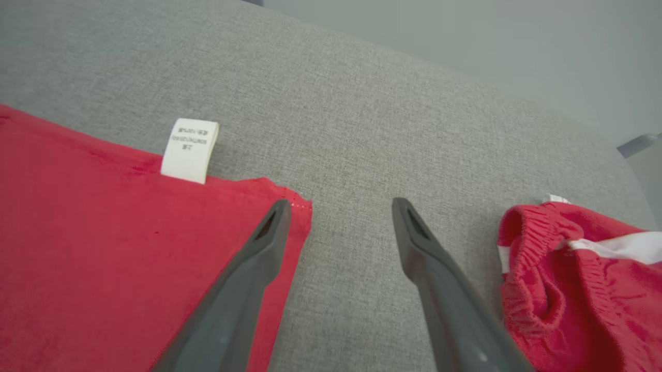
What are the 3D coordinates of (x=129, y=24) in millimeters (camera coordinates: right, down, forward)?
(-158, -127, 192)

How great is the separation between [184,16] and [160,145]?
0.136m

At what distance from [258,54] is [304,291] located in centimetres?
18.1

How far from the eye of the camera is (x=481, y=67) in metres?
0.513

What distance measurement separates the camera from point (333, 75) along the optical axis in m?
0.212

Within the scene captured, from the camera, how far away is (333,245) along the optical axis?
0.482 ft

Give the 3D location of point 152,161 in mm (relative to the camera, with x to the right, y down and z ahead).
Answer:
(-97, -13, 138)

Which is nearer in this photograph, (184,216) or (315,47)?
(184,216)

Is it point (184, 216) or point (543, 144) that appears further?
point (543, 144)

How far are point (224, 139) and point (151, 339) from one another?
11.1 centimetres

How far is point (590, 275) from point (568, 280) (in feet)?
0.047

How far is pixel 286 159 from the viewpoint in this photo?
164 millimetres

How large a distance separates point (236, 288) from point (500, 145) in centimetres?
23.9

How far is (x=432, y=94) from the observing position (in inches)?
9.12

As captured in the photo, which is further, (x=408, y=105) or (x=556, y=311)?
(x=408, y=105)

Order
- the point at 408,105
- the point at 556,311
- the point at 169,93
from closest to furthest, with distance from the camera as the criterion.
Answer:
the point at 556,311 → the point at 169,93 → the point at 408,105

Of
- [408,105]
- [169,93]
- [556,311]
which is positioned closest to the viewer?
[556,311]

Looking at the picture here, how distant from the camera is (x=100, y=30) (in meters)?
0.183

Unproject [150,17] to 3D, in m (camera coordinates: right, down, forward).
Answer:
(-0.147, -0.138, 0.201)

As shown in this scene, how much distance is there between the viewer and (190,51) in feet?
0.621

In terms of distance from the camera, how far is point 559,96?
0.523 meters

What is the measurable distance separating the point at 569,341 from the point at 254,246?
169 millimetres

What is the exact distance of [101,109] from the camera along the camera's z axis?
153mm
